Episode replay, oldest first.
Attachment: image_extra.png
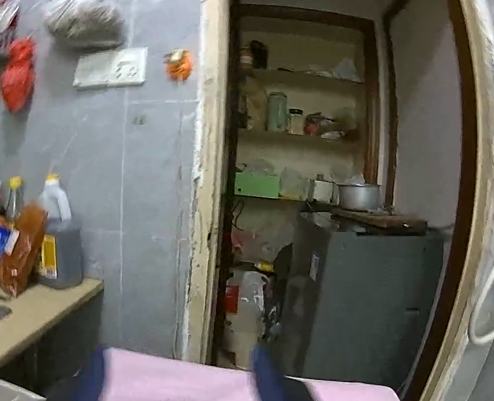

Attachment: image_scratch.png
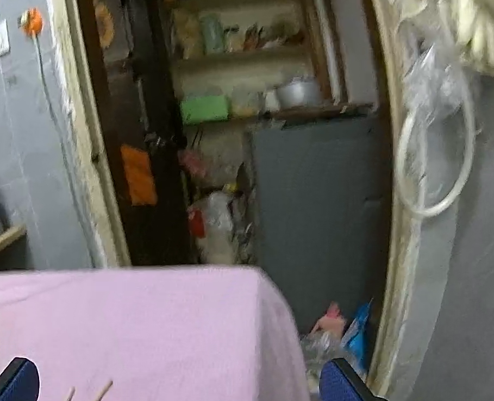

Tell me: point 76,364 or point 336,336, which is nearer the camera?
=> point 76,364
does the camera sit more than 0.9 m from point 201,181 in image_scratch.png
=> yes
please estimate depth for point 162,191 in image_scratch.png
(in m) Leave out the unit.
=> 1.48
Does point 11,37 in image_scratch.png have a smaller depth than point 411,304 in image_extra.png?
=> yes
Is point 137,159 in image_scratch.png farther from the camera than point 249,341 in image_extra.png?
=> no
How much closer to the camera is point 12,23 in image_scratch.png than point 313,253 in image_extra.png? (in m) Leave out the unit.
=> 0.63
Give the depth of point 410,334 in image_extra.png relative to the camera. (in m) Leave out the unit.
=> 1.11
